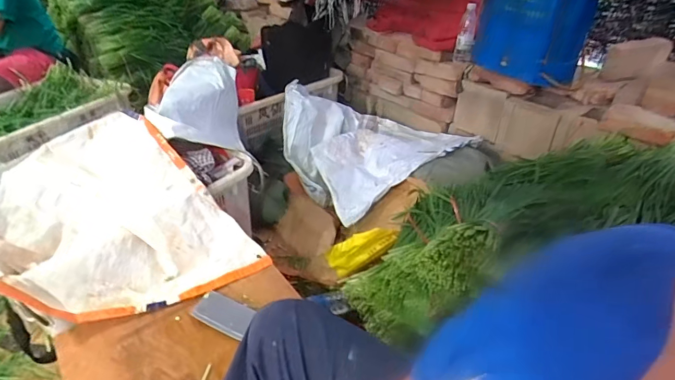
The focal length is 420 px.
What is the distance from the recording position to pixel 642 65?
143.9 cm

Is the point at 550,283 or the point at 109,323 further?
the point at 109,323

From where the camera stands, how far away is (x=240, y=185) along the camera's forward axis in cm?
120.1

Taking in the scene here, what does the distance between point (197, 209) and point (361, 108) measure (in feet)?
3.727

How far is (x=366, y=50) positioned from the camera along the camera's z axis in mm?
1992

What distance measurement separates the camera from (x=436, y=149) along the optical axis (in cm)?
156.0

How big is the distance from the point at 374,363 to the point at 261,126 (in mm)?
1307

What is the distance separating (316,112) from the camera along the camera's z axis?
65.58 inches

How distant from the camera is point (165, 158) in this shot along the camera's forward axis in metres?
1.116

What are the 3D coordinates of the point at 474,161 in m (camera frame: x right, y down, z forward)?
(0.508, -0.106, 1.557)

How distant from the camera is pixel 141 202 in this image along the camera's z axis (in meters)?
1.044

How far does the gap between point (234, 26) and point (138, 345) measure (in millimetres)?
2327

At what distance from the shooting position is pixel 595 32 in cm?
154.2

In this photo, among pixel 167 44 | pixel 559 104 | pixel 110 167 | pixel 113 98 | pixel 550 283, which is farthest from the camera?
pixel 167 44

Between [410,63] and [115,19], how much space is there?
1.724 metres

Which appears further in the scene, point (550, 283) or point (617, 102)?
point (617, 102)

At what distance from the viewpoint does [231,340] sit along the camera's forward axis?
824mm

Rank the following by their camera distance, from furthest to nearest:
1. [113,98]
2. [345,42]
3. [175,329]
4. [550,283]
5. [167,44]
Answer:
[167,44] > [345,42] > [113,98] > [175,329] > [550,283]

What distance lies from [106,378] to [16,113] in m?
1.484

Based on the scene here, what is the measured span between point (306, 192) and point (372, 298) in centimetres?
72.6

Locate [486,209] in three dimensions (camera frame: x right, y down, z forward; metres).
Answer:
(0.298, 0.039, 0.838)

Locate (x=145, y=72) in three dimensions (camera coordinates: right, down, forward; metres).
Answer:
(-1.046, -0.642, 2.289)

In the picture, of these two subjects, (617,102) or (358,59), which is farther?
(358,59)
